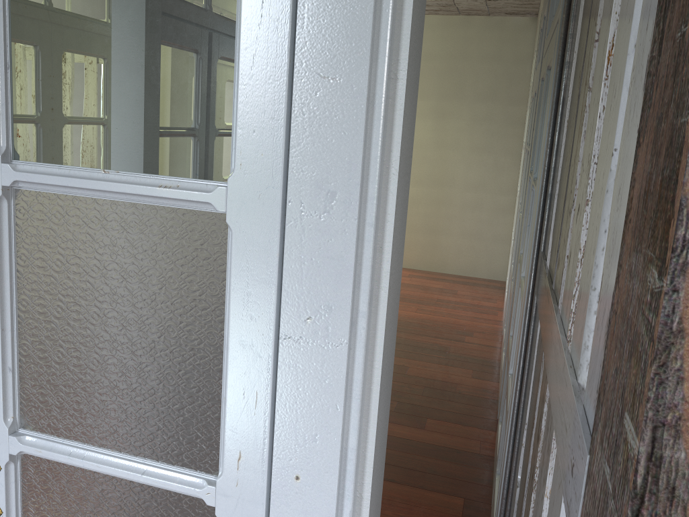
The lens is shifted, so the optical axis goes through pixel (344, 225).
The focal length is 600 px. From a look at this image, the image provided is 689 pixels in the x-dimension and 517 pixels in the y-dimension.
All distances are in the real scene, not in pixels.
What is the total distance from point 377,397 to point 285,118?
382 mm

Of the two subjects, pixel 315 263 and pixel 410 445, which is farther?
pixel 410 445

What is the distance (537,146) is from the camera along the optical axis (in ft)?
7.91

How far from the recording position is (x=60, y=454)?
0.92 metres

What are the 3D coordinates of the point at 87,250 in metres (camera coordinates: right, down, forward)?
(-0.38, 0.04, 0.87)

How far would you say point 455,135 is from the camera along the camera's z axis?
22.7 feet

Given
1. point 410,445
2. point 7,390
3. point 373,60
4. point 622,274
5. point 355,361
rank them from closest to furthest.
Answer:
point 622,274, point 373,60, point 355,361, point 7,390, point 410,445

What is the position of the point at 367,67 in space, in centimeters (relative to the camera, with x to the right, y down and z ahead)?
(3, -18, 70)

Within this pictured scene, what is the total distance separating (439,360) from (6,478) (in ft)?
12.4

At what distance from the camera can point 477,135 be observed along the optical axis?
22.5ft

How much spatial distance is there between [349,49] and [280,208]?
21 centimetres

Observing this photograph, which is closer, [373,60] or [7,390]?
[373,60]

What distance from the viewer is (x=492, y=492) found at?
2805 mm

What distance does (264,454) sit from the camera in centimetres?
82

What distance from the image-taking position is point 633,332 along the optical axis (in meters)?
0.48

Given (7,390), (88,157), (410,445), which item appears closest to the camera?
(88,157)

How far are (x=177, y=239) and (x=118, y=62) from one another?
25 centimetres

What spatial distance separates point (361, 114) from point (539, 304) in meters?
0.94

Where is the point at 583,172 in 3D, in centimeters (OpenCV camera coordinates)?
(40, -9, 99)

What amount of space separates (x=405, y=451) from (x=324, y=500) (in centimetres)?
256

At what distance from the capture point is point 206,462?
870mm

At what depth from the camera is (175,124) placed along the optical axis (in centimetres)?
80

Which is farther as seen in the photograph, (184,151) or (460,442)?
(460,442)
